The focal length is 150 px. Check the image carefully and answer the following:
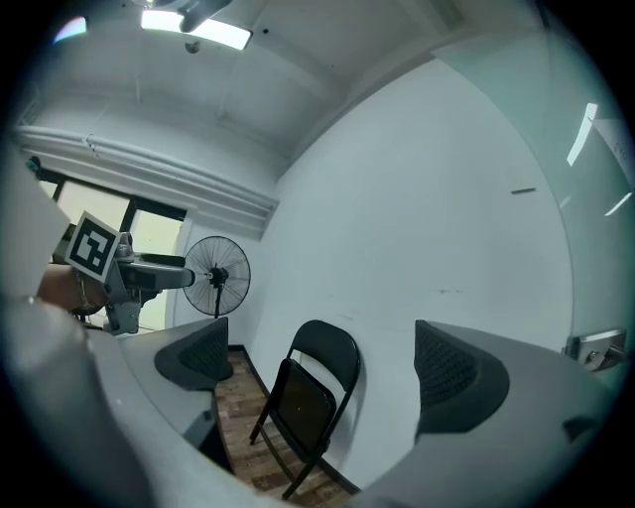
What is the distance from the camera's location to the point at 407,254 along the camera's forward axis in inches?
19.47

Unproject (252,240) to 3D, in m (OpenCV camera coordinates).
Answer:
(-0.916, -0.147, 1.995)

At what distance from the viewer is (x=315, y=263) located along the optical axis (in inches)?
35.86

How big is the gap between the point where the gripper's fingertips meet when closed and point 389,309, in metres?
0.496

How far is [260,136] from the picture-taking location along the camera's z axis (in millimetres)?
1985

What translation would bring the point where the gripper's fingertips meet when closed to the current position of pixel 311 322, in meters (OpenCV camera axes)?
(-0.031, 0.329, 0.645)

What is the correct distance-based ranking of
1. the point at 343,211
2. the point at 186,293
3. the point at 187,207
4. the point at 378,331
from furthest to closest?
the point at 187,207 → the point at 186,293 → the point at 343,211 → the point at 378,331

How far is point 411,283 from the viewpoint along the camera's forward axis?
0.459 meters

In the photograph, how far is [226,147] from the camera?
5.512 feet

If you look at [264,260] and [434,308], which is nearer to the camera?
[434,308]

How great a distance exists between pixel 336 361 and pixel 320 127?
2433 millimetres

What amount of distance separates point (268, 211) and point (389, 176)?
1.750 meters

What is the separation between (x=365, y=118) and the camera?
2.772ft

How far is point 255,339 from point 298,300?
37.45 inches

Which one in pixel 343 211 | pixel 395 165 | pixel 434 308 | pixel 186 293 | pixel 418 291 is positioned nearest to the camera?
pixel 434 308

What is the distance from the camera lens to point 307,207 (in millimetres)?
1171

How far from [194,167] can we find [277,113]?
1390 mm

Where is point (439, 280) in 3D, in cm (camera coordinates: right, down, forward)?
(37.6, 9.1, 38.9)

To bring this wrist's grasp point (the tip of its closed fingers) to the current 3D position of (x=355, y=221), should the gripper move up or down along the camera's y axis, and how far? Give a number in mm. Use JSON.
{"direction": "up", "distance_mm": 200}

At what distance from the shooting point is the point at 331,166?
1037 millimetres

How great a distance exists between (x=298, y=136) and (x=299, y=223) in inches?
72.04

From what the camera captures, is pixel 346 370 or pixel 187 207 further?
pixel 187 207

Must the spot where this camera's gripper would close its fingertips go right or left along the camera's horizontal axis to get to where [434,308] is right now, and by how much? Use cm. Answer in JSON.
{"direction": "right", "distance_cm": 36.4}

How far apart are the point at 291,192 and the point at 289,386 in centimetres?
165.3

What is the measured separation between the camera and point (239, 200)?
1780 millimetres

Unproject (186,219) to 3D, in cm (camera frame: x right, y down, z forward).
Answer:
(-160.6, -38.2, 146.0)

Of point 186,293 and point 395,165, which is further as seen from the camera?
point 186,293
